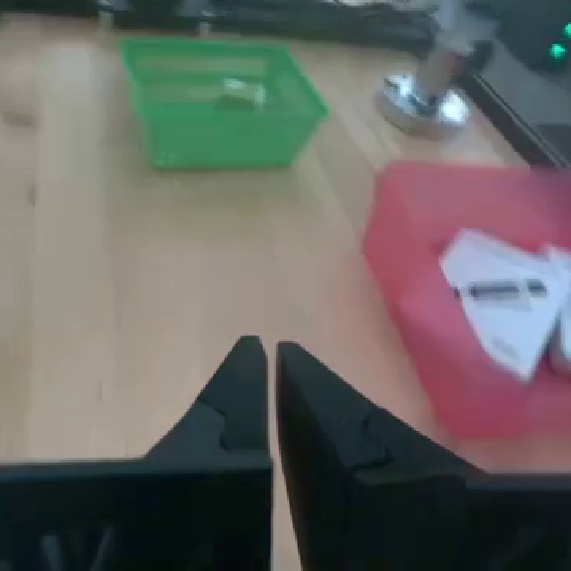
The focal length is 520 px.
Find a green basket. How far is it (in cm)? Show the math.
Pixel: (211, 129)
Opposite edges: (134, 103), (324, 103)
Size in pixels = 324 - 134 = 190 px
True size ~ 15.4 cm
Depth = focal length * true size / size in pixels = 520 * 15.4 / 190 = 42.1 cm
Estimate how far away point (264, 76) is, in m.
0.47
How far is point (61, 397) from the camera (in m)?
0.27
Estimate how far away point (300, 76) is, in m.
0.44
